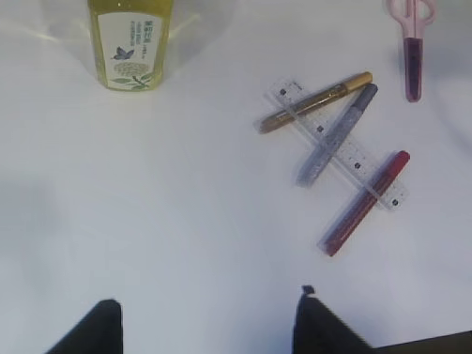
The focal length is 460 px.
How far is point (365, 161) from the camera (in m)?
0.461
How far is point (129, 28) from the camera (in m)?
0.325
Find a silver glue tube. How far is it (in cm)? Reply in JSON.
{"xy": [317, 161], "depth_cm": 44.5}
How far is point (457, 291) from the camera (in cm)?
45.4
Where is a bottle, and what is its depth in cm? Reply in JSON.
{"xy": [129, 28], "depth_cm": 32.5}
